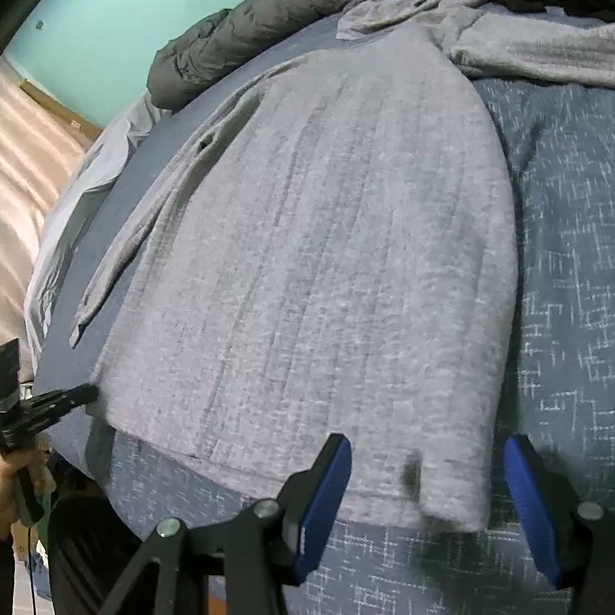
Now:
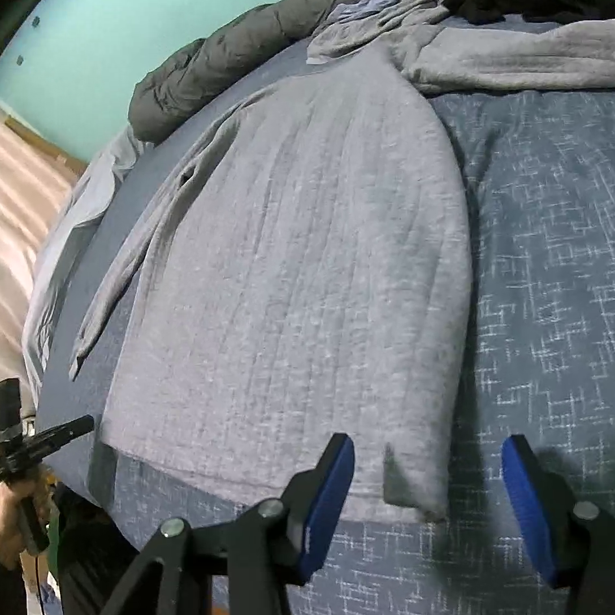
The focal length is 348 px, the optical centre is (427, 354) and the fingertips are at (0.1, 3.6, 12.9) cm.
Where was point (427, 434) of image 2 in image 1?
[475, 440]
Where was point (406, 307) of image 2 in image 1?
[453, 296]
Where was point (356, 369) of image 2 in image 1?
[389, 359]
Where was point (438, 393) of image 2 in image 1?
[486, 395]
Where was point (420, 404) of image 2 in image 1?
[469, 406]
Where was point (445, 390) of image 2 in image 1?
[493, 391]
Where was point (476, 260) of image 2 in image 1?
[520, 253]
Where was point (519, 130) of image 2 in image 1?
[565, 123]
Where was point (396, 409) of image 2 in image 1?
[441, 409]
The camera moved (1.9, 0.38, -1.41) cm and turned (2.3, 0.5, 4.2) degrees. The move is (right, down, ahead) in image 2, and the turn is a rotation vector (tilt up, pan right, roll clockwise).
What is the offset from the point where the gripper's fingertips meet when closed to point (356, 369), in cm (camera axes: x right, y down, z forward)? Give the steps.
Same point in image 1: (389, 359)
Lens distortion: small
With the camera's turn undone = (389, 359) rotated by (-2.3, -0.5, -4.2) degrees = (387, 376)
Disparity in x = 387 - 356 = 31 px
Pixels from centre = 387 - 427 = -40 px
Depth = (focal length * move right - pixels from centre * move ahead) / disparity = (348 * 1.9 - (-40) * (-1.41)) / 31 = (661.2 - 56.4) / 31 = 604.8 / 31 = 19.5 cm
Right of the camera = (x - centre x) * depth / focal length = (356 - 427) * 19.5 / 348 = -4.0 cm
Down from the camera = (y - centre y) * depth / focal length = (369 - 354) * 19.5 / 348 = 0.8 cm
From the fingertips = (right, down, depth) - fingertips = (-4.0, 0.8, 19.5) - (0.1, 3.6, 12.9) = (-4.1, -2.8, 6.6) cm
Between the fingers? no
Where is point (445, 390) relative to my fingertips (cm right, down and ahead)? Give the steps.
Same point in image 1: (493, 391)
Lens distortion: small
With the camera's turn undone = (493, 391) rotated by (-2.3, -0.5, -4.2) degrees = (493, 400)
Disparity in x = 493 - 445 = 48 px
Pixels from centre = 493 - 427 = 66 px
Depth = (focal length * move right - pixels from centre * move ahead) / disparity = (348 * 1.9 - 66 * (-1.41)) / 48 = (661.2 - (-93.06)) / 48 = 754.26 / 48 = 15.7 cm
Right of the camera = (x - centre x) * depth / focal length = (445 - 427) * 15.7 / 348 = 0.8 cm
Down from the camera = (y - centre y) * depth / focal length = (390 - 354) * 15.7 / 348 = 1.6 cm
From the fingertips = (right, down, depth) - fingertips = (0.8, 1.6, 15.7) - (0.1, 3.6, 12.9) = (0.7, -2.0, 2.8) cm
Between the fingers? no
